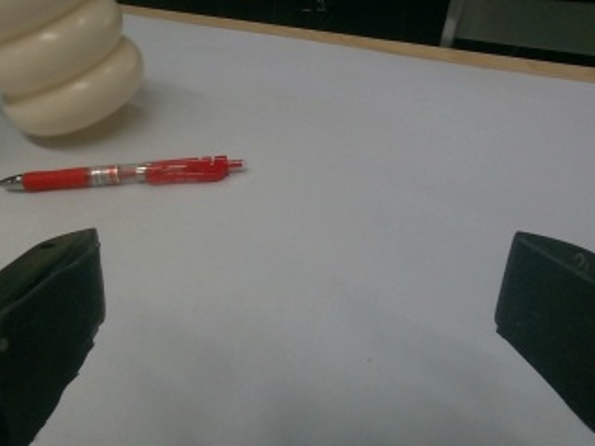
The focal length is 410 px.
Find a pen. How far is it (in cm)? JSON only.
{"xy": [205, 170], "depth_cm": 24.4}
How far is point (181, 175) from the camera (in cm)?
24.4
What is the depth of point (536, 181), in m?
0.233
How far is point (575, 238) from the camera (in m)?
0.197
